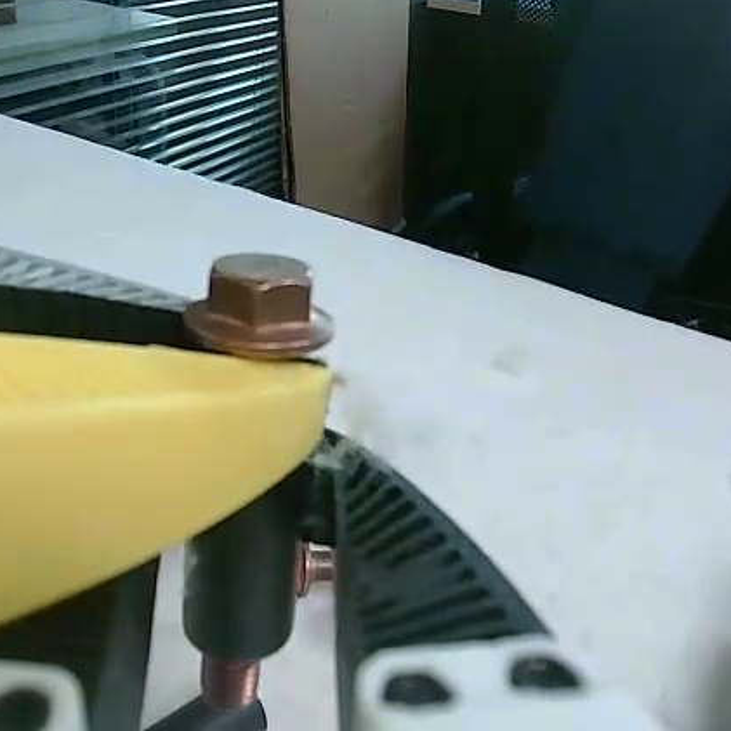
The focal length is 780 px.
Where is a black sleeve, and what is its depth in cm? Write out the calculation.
Pixel: (242, 572)
Edge pixels: (186, 554), (294, 568)
Span in pixels = sqrt((294 - 186)^2 + (568 - 554)^2) = 109 px
Real span: about 1.8 cm
Depth = focal length * real span / span in pixels = 780 * 1.8 / 109 = 12.9 cm
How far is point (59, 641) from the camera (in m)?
0.081
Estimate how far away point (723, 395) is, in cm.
38.7
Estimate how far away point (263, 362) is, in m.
0.104
